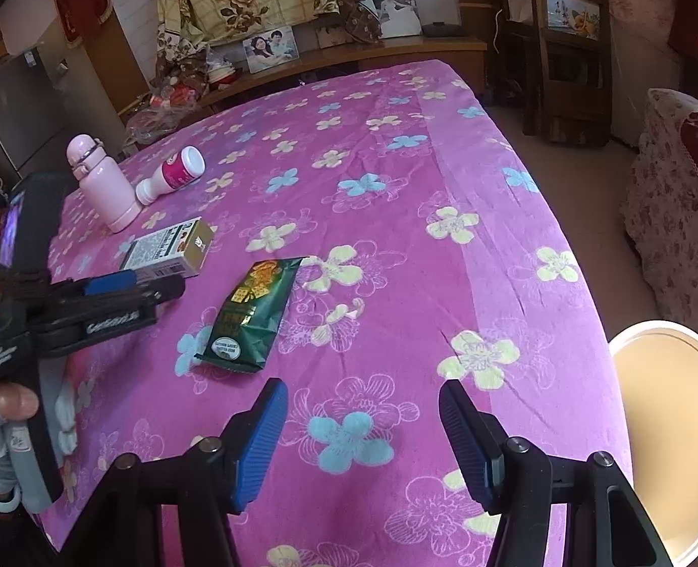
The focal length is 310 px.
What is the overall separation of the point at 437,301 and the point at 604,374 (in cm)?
11.3

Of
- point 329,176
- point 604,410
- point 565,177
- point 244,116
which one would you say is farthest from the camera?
point 565,177

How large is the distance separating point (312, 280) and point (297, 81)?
1.366 metres

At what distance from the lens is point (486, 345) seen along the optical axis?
0.508ft

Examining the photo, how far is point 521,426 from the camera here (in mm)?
123

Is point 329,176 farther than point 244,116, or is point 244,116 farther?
point 244,116

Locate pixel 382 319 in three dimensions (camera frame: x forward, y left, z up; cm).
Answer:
(18.0, -1.9, -2.1)

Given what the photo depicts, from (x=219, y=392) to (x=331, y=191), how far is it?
19.3 centimetres

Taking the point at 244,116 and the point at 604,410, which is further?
the point at 244,116

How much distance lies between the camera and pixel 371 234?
0.228 meters

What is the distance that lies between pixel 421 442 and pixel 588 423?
0.298 ft

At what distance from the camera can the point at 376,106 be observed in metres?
0.400

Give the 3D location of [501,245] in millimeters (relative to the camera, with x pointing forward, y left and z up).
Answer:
(195, -104, 28)

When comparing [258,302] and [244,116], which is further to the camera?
[244,116]

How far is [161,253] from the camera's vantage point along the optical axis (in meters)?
0.241

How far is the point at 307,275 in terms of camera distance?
21.7 centimetres

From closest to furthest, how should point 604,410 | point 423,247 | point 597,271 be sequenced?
point 604,410, point 423,247, point 597,271

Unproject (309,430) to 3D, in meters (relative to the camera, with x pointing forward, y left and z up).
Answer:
(0.149, 0.021, -0.076)

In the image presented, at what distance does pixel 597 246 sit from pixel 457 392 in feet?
2.885

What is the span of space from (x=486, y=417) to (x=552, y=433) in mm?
73

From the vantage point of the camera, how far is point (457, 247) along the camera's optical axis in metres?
0.202

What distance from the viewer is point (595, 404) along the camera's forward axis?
11.6 cm

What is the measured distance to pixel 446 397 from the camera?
0.105 metres
